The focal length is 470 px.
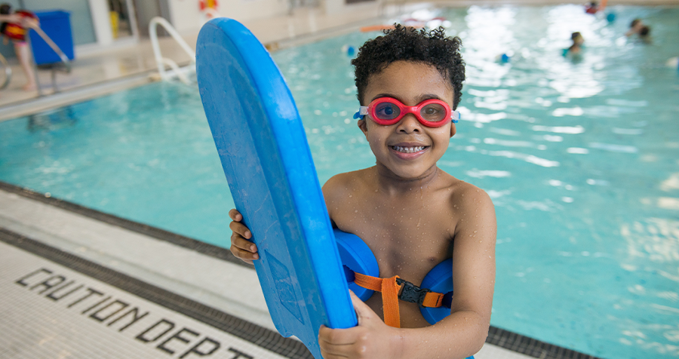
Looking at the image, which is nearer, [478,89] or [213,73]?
[213,73]

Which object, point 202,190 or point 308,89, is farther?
point 308,89

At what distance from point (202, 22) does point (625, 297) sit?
1177 cm

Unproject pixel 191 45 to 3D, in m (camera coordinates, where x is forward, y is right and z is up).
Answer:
(10.93, -3.42, 3.09)

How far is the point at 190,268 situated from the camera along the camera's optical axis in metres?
2.83

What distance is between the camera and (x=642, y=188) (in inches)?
162

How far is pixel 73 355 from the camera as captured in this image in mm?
2125

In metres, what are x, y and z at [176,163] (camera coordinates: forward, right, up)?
(5.13, -1.76, 0.18)

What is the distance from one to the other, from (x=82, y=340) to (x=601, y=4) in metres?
15.5

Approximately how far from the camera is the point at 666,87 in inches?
256

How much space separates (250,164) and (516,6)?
1703 centimetres

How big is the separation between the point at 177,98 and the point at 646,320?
6.53 meters

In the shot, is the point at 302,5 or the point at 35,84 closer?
the point at 35,84

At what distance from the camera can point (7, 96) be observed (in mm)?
6965

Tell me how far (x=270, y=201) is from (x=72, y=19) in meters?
11.5

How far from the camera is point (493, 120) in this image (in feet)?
19.4

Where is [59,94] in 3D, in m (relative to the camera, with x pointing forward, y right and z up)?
(7.05, -4.16, 1.26)

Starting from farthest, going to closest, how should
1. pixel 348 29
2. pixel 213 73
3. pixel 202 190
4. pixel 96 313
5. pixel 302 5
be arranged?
pixel 302 5 > pixel 348 29 > pixel 202 190 > pixel 96 313 > pixel 213 73

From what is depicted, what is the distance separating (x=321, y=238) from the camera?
0.79 meters

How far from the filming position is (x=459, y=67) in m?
1.14

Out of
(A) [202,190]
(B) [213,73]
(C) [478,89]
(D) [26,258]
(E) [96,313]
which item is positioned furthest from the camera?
(C) [478,89]

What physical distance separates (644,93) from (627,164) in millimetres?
2453

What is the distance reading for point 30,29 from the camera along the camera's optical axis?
7688 mm
